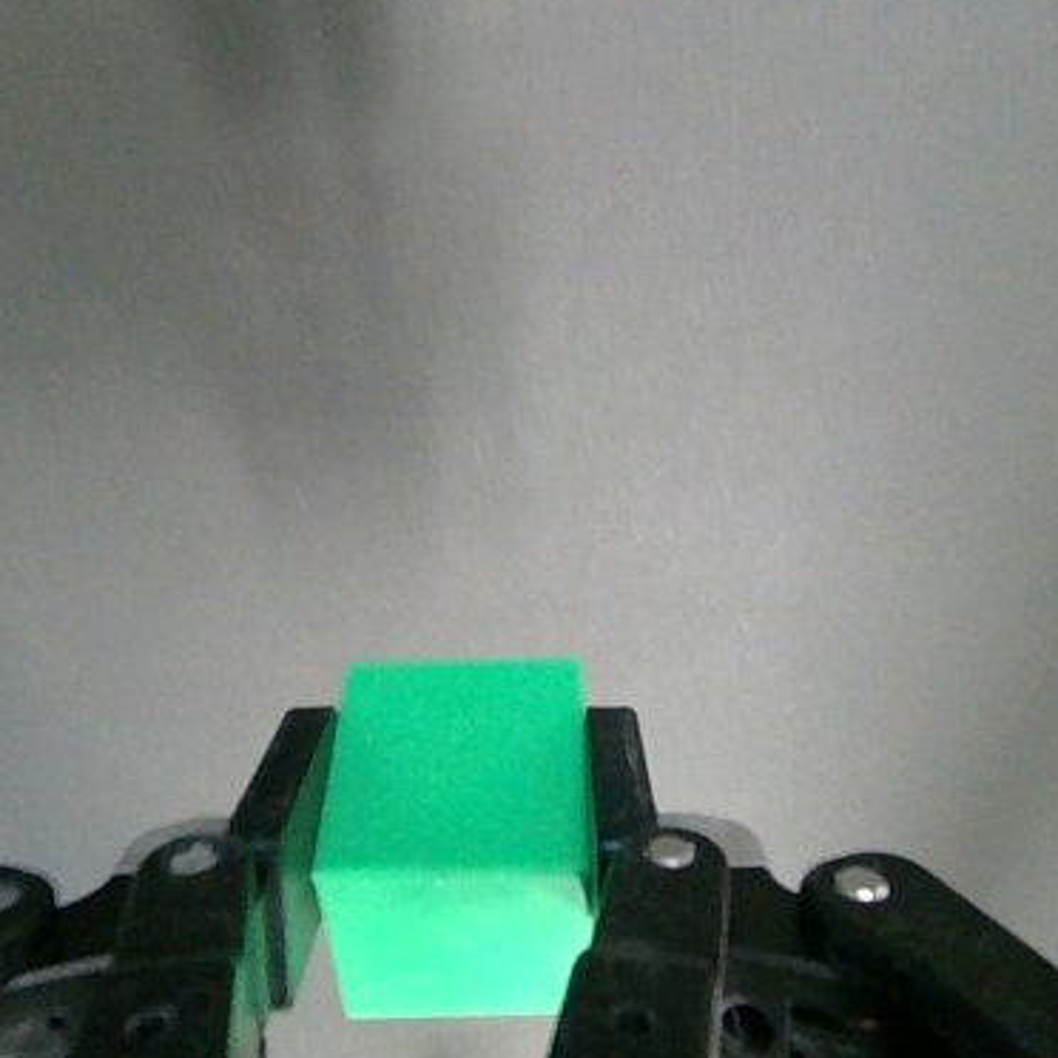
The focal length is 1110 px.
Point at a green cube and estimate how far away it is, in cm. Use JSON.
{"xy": [456, 817], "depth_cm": 13.5}
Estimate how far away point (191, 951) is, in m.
0.10
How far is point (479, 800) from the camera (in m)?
0.14
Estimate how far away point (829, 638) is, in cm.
32.8
